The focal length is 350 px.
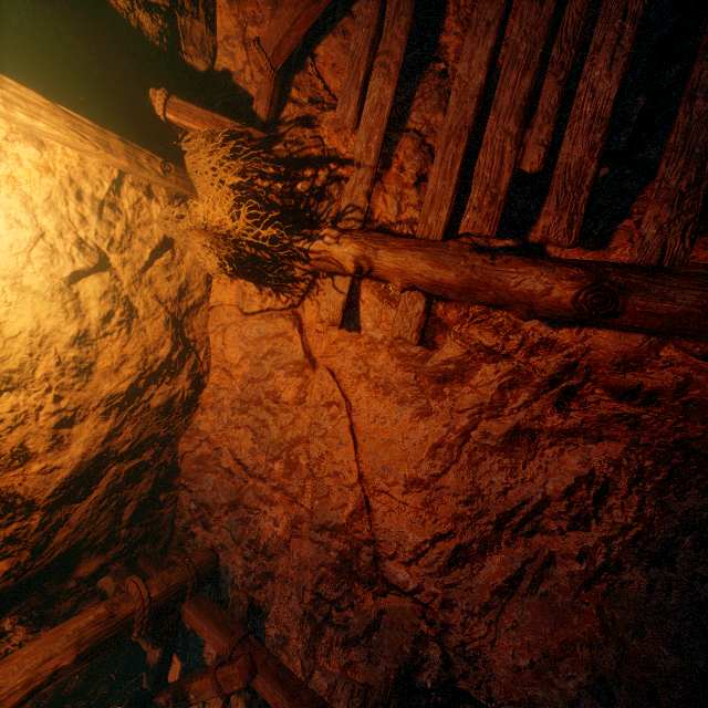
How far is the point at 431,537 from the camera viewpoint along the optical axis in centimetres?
281

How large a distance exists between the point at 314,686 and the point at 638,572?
294 centimetres

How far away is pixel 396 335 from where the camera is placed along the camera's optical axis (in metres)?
2.71

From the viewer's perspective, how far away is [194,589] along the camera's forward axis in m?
3.50

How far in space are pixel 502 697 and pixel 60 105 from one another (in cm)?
487

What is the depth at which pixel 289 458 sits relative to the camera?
3.55 metres

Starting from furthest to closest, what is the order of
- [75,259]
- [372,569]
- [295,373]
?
[295,373] > [372,569] > [75,259]

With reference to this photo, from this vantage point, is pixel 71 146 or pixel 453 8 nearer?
pixel 71 146

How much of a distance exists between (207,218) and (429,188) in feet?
5.39

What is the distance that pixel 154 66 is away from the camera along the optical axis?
2799 millimetres

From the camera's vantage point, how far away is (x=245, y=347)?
3740mm

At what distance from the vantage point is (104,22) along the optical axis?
2473mm

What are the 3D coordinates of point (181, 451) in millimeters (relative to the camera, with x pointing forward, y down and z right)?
(4051, 1120, -1968)

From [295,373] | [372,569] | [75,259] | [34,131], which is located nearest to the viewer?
[34,131]

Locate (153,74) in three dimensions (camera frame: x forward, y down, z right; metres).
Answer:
(2.82, -2.22, -1.60)

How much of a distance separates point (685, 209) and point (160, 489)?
16.5ft

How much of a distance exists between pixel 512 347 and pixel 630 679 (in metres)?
2.15

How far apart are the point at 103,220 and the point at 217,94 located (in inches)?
61.3

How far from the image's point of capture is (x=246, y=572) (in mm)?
3838

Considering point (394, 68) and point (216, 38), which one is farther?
point (216, 38)

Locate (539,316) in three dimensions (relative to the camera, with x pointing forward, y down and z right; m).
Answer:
(2.10, -0.22, 1.10)

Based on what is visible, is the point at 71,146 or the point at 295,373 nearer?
the point at 71,146

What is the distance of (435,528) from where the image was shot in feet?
9.20
